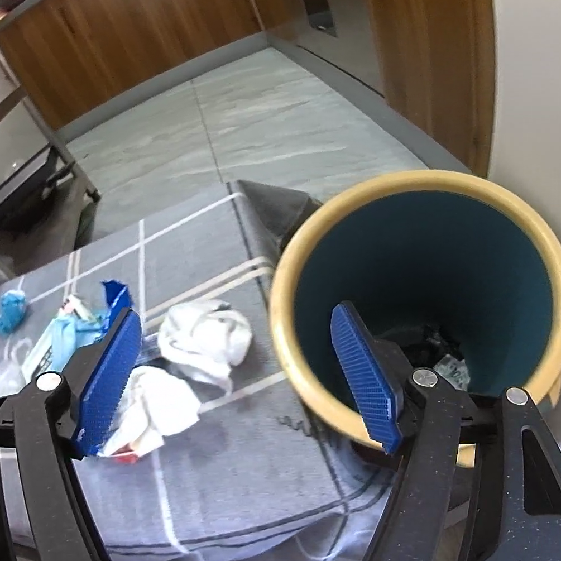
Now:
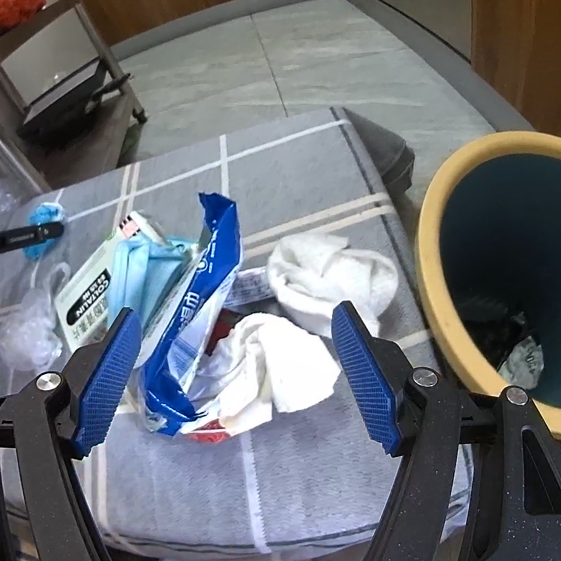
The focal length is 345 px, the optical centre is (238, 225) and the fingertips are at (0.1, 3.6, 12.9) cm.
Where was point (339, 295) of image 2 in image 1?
[203, 349]
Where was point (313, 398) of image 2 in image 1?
[180, 426]
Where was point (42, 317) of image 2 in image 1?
[12, 381]
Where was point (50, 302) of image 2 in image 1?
[18, 370]
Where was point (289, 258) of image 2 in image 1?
[172, 323]
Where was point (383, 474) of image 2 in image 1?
[260, 485]
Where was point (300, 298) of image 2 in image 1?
[176, 352]
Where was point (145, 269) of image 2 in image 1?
[74, 340]
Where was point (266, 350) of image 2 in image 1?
[145, 392]
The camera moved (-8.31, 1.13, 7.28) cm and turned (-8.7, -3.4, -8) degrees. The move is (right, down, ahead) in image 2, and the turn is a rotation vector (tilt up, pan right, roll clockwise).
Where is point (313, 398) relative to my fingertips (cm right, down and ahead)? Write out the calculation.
In image 1: (180, 426)
Lens distortion: too large to triangulate
Depth by eye ≈ 16.2 cm
Right of the camera ≈ 4.0 cm
Down from the camera ≈ 9.1 cm
From the fingertips = (right, down, depth) − fingertips = (4.0, 9.1, 16.2) − (0.1, 3.6, 12.9) = (3.9, 5.5, 3.3) cm
Is that point where the fingertips would close? no
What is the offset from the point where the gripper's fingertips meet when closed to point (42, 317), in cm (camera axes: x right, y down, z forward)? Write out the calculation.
In image 1: (12, 381)
Lens distortion: too large to triangulate
Depth by eye ≈ 28.7 cm
Right of the camera ≈ -18.9 cm
Down from the camera ≈ 8.9 cm
From the fingertips = (right, down, depth) − fingertips = (-18.9, 8.9, 28.7) − (0.1, 3.6, 12.9) = (-19.0, 5.3, 15.8) cm
Is that point where the fingertips would close? no
